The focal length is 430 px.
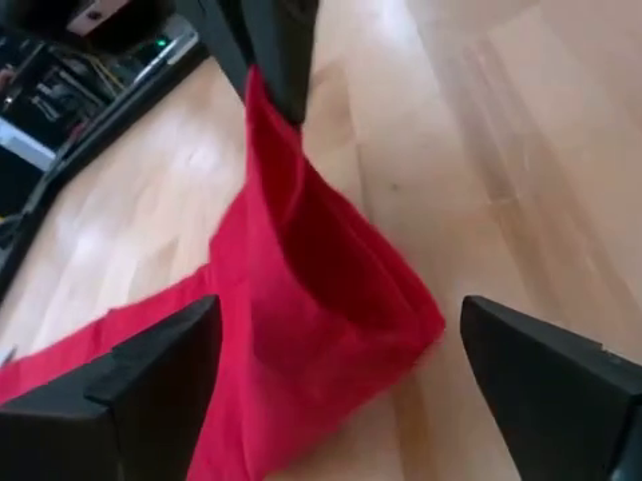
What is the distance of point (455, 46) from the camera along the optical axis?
21.6 centimetres

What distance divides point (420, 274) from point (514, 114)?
0.07 metres

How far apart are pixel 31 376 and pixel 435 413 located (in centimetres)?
28.3

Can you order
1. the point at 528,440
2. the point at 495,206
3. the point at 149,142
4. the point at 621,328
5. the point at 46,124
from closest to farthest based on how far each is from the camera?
the point at 528,440
the point at 621,328
the point at 495,206
the point at 149,142
the point at 46,124

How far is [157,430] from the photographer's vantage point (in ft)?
0.23

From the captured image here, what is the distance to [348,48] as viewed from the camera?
11.32 inches

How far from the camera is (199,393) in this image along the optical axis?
3.44 inches

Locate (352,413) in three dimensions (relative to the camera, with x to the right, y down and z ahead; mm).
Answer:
(11, 59, 146)

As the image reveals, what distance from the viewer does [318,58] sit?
0.31 m

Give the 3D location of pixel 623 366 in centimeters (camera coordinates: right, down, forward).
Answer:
(4.7, 2.0, 6.8)

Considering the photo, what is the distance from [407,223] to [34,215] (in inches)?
24.23

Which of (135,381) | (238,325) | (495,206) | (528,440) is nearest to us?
(135,381)

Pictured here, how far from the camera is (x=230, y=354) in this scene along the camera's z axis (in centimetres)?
18.5

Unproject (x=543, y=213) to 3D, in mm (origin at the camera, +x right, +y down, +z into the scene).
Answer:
(72, -9, 141)

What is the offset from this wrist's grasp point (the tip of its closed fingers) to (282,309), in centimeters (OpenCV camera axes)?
(-1.7, -0.2, 0.4)

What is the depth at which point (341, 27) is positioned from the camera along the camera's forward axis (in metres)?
0.31

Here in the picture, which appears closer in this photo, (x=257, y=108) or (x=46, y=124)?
(x=257, y=108)

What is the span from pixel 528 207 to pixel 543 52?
0.07 m

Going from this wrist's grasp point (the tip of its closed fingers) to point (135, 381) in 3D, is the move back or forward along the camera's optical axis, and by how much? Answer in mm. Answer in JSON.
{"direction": "back", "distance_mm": 46}

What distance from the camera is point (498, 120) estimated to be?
0.17 m

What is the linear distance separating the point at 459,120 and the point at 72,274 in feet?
1.22

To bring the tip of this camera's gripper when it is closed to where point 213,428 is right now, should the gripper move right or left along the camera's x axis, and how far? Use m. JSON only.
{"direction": "left", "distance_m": 0.049}

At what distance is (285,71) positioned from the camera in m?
0.14

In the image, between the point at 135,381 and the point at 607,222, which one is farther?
the point at 607,222

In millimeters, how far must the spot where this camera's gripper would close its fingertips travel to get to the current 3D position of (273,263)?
24

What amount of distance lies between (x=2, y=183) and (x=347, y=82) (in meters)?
4.79

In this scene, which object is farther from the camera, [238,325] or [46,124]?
[46,124]
